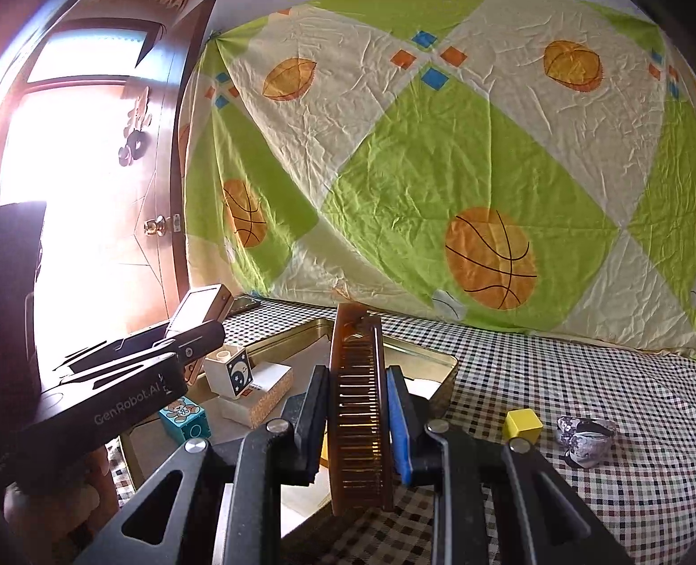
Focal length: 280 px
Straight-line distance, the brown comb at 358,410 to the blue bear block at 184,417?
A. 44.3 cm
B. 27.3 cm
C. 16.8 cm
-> C. 16.8 cm
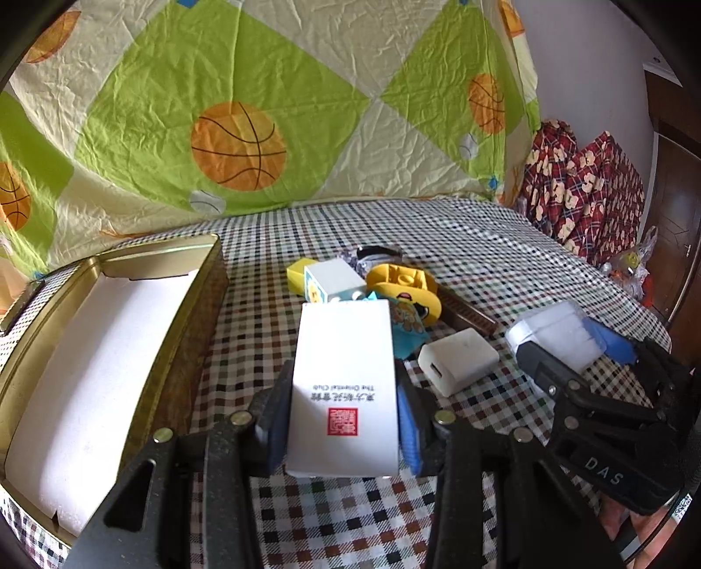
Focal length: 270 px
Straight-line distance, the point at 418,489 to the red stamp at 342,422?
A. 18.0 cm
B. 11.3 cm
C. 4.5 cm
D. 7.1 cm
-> D. 7.1 cm
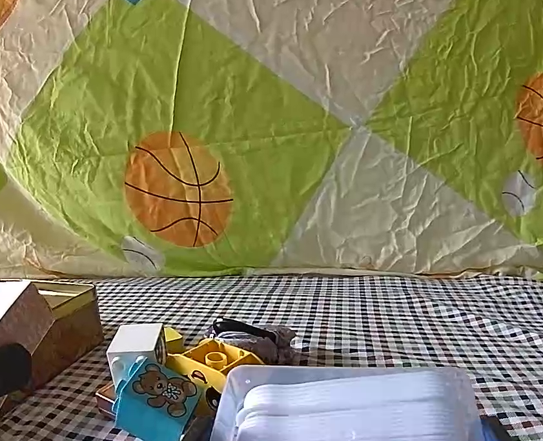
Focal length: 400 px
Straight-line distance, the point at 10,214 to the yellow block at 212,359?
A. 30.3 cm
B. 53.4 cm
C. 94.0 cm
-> B. 53.4 cm
